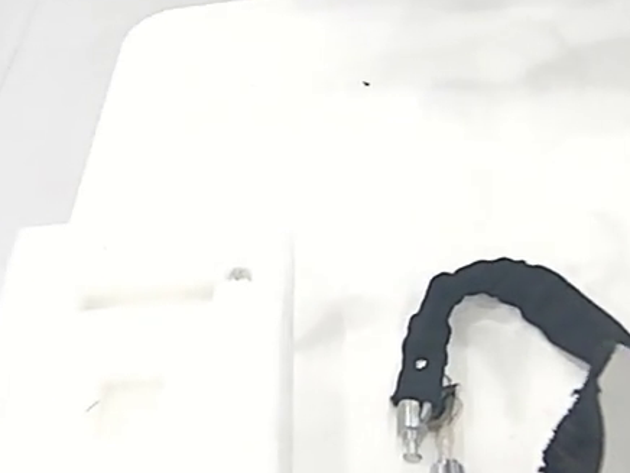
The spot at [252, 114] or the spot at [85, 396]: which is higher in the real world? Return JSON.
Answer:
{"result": "spot at [85, 396]"}
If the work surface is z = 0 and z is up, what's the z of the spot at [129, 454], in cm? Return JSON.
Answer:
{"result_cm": 3.0}
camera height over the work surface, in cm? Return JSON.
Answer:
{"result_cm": 39.6}
